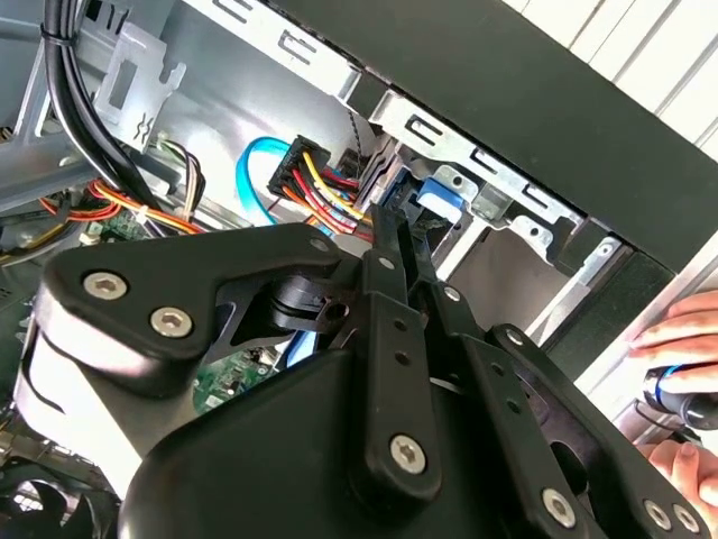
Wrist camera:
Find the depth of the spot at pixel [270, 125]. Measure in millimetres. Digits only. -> 306
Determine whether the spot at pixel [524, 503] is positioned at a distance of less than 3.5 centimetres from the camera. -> no
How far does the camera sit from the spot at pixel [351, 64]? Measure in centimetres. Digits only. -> 13.6
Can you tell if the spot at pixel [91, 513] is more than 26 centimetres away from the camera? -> yes
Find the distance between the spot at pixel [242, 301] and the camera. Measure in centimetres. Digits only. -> 9.6
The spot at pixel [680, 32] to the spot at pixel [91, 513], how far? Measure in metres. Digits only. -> 0.544
